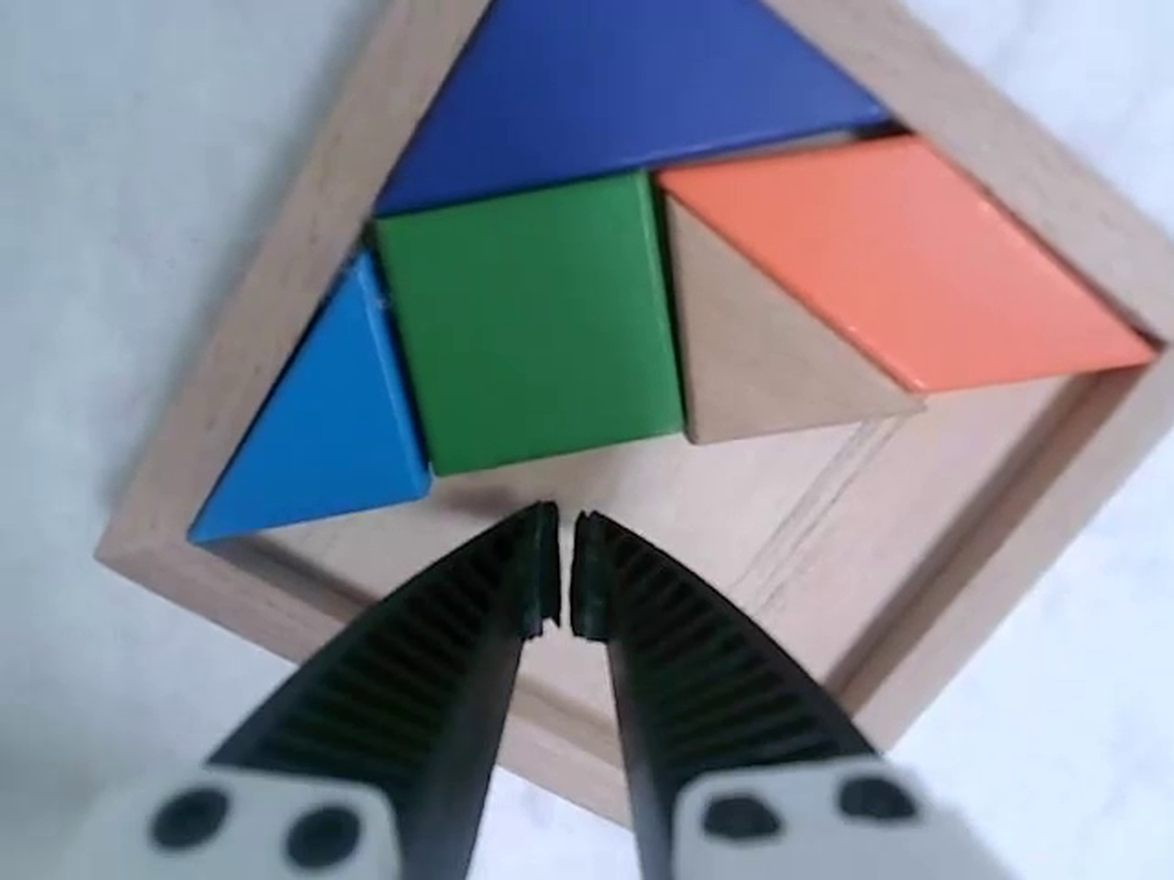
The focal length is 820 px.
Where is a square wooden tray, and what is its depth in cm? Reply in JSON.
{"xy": [277, 241], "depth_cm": 11.1}
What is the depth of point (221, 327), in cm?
11.4
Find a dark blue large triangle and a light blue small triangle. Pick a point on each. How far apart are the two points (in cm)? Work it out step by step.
Dark blue large triangle: pixel (624, 94), depth ≈ 10.8 cm
Light blue small triangle: pixel (321, 431), depth ≈ 11.7 cm
Offset across the image ≈ 6.1 cm
Depth offset = 11.7 - 10.8 = 0.9 cm
Straight-line distance = √(offset across the image² + depth offset²) = √(6.1² + 0.9²) = 6.2 cm
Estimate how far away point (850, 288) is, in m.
0.116
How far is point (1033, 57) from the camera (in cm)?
11.8
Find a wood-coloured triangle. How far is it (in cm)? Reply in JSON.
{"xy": [762, 358], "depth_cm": 11.7}
